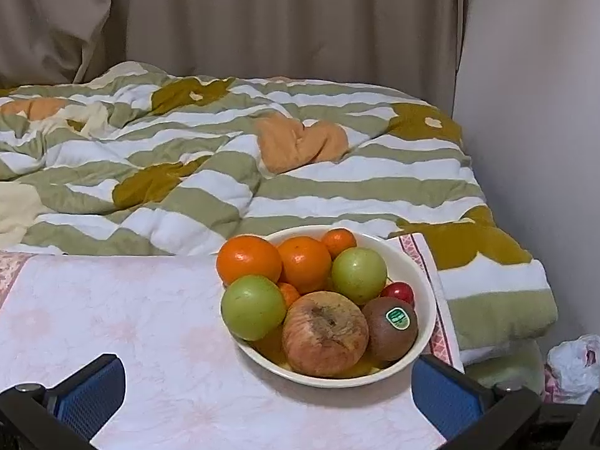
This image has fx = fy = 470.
(1) Estimate the real-world distance between the white bowl at (401, 269) and the sticker at (398, 317). Answer in mm. Format: JSON
Solution: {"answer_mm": 90}
(2) Ignore everything else; how wide is the worn brownish apple in mm? Format: JSON
Solution: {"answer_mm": 69}
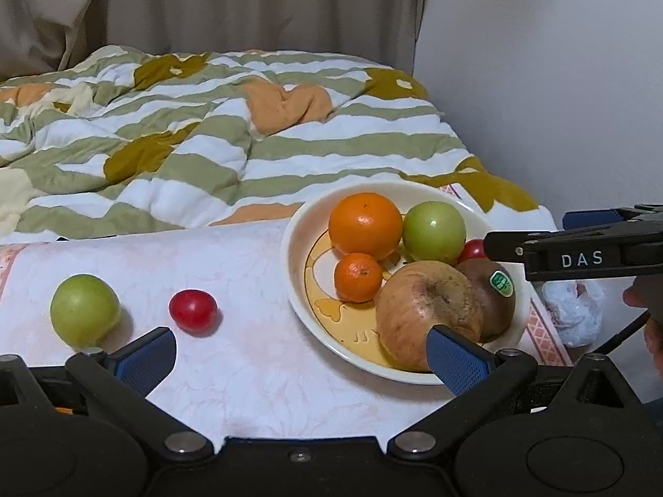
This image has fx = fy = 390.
(3) Estimate the real-world distance between the small orange at (358, 274) and the green fruit at (85, 310). Answer in mm. Format: JSON
Solution: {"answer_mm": 191}
(4) Ignore everything else; how wide is the small orange at (358, 274) in mm? Format: JSON
Solution: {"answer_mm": 35}
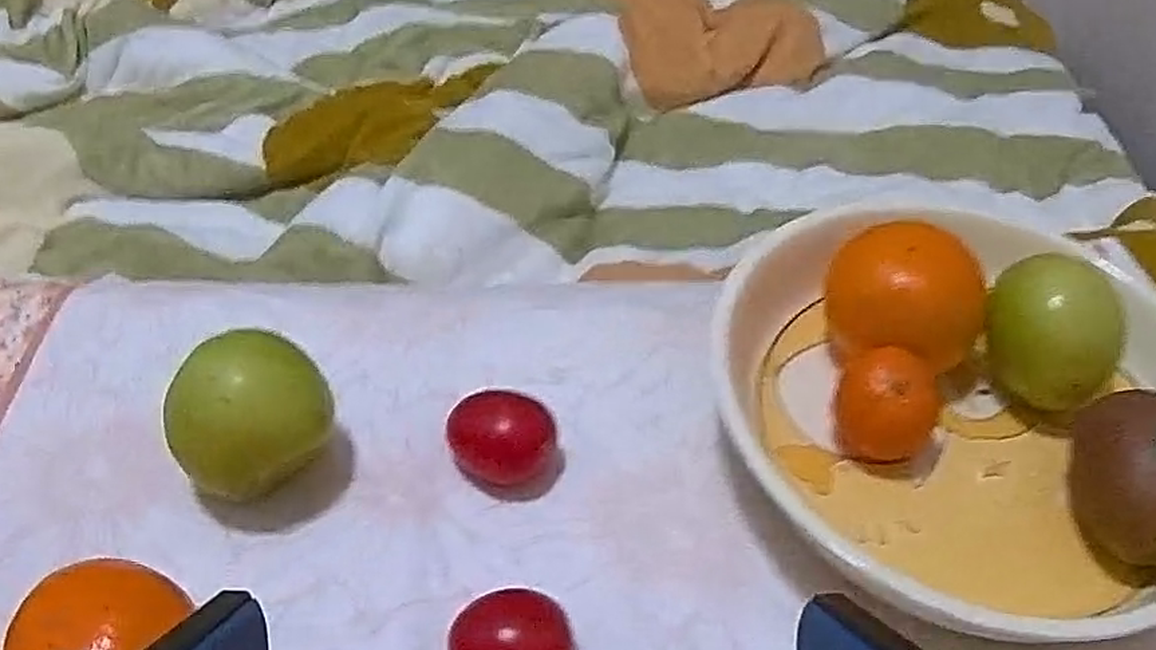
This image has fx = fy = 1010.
(5) Estimate the real-world distance between the green apple at (247, 408) and the smaller red tomato at (500, 437). Answer in mm. Format: JSON
Solution: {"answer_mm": 78}
(6) Ignore everything else; how wide is the smaller red tomato at (500, 437) in mm? Format: JSON
Solution: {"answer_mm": 34}
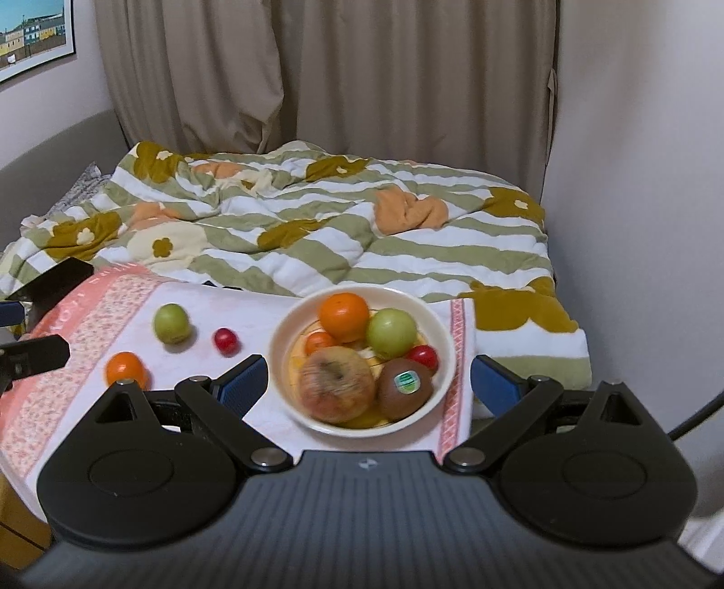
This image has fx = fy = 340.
(7) Estimate the real-world distance between the green apple at (393, 328) and the small red fruit at (423, 354). Answer in mm. Format: JSON
Solution: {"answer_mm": 42}
